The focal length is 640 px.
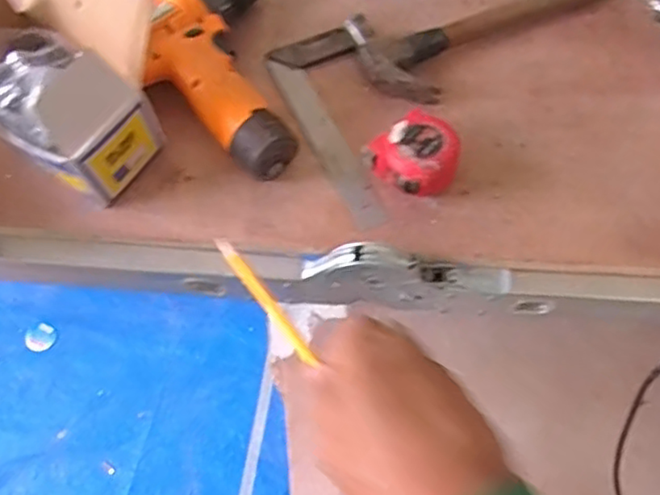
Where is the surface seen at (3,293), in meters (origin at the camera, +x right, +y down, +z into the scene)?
(-0.745, 0.104, 1.465)

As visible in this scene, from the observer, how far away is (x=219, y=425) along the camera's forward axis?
1389mm

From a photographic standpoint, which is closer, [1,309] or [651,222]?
[651,222]

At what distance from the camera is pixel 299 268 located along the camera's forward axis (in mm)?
527

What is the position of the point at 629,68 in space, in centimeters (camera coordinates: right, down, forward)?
(27.8, -16.5, 59.4)

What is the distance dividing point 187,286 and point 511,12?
0.39m

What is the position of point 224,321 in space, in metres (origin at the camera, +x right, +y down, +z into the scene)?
(-0.238, 0.167, 1.453)

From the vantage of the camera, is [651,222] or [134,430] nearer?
[651,222]

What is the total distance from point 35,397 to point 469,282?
3.897 feet

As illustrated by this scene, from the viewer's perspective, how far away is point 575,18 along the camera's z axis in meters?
0.61

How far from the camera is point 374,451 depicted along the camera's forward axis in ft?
0.98

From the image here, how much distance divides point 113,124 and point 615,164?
0.41 metres

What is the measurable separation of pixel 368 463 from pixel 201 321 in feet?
3.94

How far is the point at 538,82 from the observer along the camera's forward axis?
585mm

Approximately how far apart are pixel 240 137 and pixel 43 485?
3.714ft

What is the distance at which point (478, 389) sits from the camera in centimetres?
87.5

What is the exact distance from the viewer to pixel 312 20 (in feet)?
2.01

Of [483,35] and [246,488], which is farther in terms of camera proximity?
[246,488]

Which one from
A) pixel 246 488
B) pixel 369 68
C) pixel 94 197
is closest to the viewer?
pixel 94 197

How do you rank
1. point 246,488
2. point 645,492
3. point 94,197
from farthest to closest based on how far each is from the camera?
point 246,488 → point 645,492 → point 94,197

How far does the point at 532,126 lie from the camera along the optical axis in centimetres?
56.6

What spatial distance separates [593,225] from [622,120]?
0.11 meters

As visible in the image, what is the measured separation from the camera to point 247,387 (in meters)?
1.41
